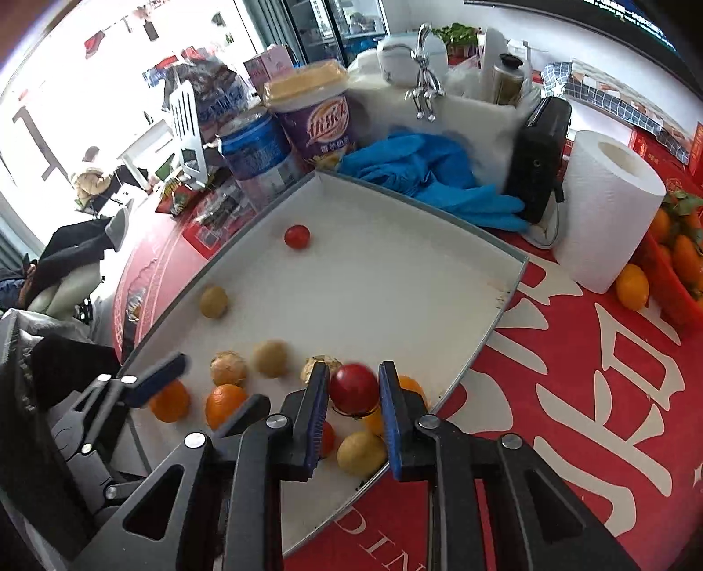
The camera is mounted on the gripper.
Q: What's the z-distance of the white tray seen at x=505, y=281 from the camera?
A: About 170 millimetres
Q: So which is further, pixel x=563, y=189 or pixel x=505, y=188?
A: Pixel x=505, y=188
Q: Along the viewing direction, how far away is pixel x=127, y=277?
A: About 403 millimetres
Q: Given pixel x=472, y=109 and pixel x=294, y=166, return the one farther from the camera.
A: Pixel x=294, y=166
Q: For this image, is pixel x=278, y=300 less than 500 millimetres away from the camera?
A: Yep
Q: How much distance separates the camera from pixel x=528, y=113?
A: About 148 millimetres
